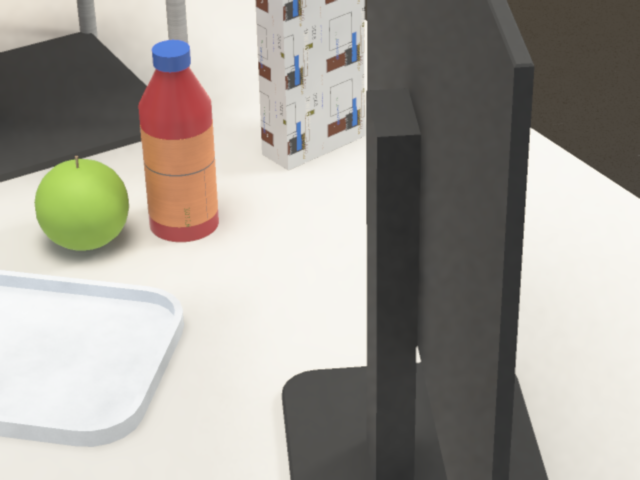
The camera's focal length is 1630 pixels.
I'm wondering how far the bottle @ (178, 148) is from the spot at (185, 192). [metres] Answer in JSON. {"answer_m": 0.04}
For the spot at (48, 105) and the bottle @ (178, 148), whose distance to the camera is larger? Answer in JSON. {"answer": "spot at (48, 105)"}
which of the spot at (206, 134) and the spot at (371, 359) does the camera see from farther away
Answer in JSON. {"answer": "spot at (206, 134)"}
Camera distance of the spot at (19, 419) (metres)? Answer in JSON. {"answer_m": 1.13}
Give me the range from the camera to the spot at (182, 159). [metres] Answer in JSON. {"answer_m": 1.29}
